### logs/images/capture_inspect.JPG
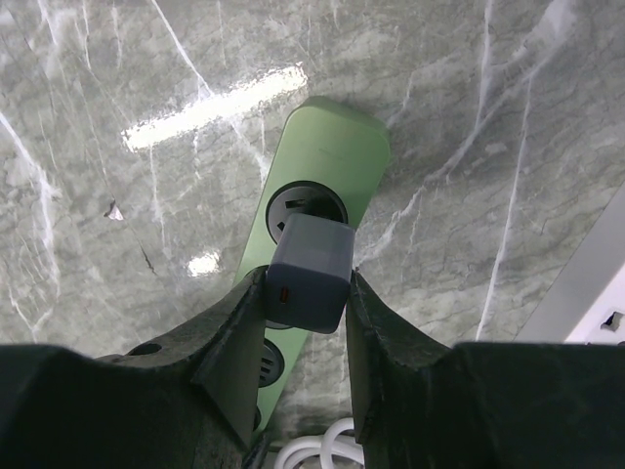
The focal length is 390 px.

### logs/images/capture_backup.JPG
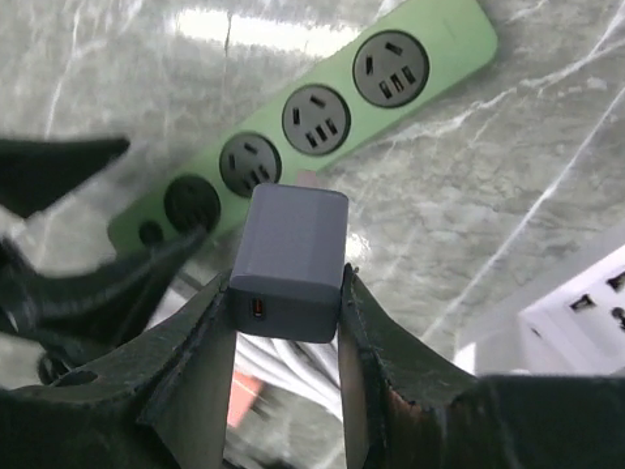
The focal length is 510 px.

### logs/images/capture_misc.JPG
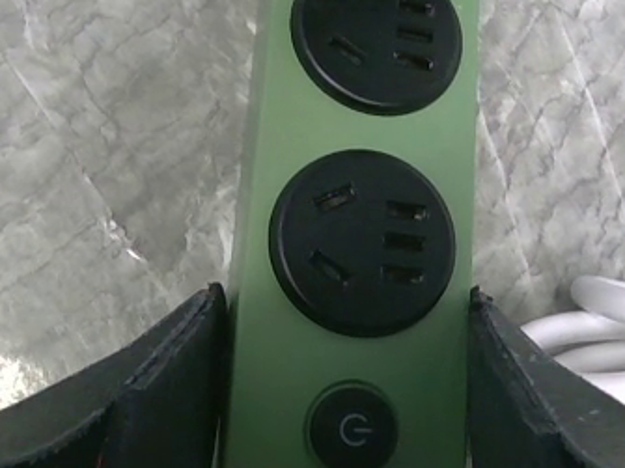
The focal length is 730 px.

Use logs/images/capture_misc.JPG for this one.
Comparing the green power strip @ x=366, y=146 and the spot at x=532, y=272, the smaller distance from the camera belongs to the green power strip @ x=366, y=146.
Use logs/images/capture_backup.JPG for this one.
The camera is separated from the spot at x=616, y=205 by 10 inches.
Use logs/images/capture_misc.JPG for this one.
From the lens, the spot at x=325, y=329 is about 5 inches away.
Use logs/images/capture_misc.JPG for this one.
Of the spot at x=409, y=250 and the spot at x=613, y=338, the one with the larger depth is the spot at x=613, y=338.
